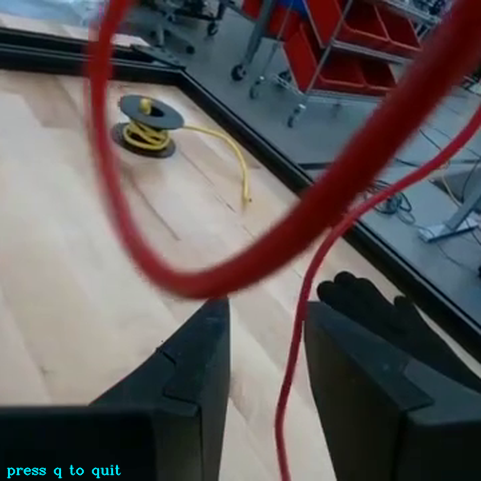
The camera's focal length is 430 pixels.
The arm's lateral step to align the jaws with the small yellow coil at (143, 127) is 9.5 centimetres to the left.
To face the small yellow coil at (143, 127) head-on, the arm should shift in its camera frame up.
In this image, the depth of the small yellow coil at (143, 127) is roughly 42.0 centimetres.
